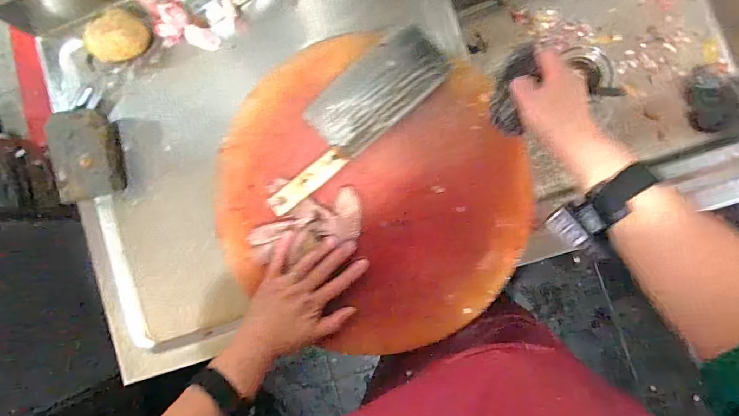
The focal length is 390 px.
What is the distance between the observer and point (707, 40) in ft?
2.349

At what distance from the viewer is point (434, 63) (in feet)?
1.658

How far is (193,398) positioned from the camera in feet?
1.266

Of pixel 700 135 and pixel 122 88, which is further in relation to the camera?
pixel 700 135

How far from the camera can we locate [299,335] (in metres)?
0.467

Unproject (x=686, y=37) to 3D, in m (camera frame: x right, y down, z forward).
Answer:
(0.591, -0.318, 0.724)

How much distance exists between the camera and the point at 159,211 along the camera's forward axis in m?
0.613

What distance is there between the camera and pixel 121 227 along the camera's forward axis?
60.5 cm

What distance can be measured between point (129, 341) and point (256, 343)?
0.903 feet

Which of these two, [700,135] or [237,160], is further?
[700,135]

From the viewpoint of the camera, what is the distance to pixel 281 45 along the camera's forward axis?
2.132ft

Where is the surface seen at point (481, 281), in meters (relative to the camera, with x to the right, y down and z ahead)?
(0.139, 0.091, 0.484)

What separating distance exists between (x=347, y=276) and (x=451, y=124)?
236 mm

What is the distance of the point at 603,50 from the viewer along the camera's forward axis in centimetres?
76.7

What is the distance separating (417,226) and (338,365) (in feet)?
0.648

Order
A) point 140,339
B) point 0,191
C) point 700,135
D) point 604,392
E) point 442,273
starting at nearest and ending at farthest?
point 604,392
point 442,273
point 140,339
point 700,135
point 0,191

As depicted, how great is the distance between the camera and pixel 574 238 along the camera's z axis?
39.1cm

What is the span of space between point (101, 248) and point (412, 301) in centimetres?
47.5

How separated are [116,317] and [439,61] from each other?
0.595 metres

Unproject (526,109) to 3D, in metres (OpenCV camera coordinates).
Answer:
(0.168, -0.106, 0.417)

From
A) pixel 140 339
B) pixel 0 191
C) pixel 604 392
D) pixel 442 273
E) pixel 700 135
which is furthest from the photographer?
pixel 0 191

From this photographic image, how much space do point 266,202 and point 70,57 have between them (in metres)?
0.426
